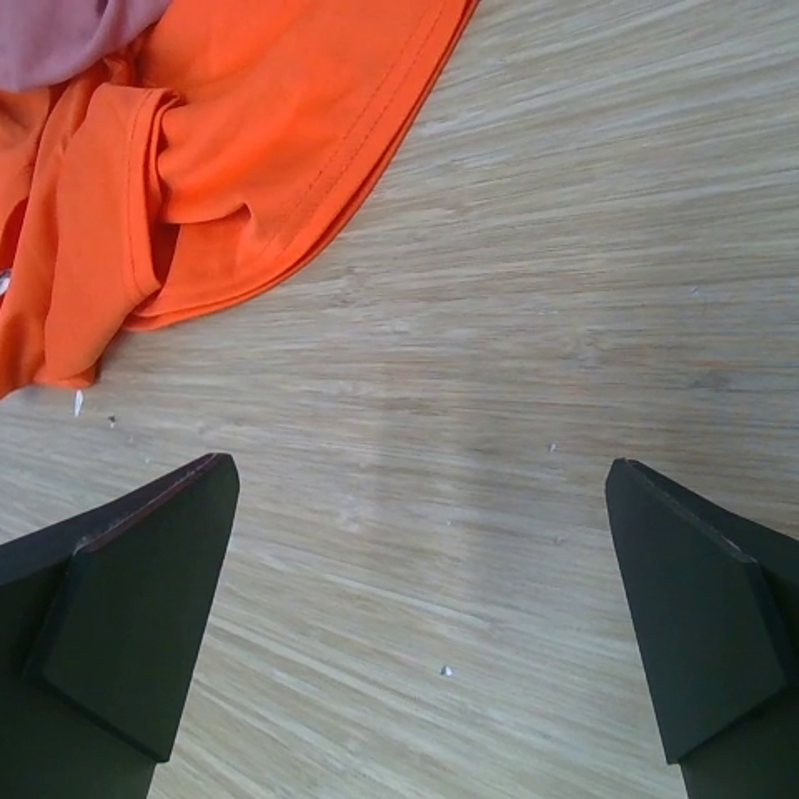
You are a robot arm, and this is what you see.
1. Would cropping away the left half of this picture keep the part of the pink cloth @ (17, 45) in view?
No
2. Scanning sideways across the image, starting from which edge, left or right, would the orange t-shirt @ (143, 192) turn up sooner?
Left
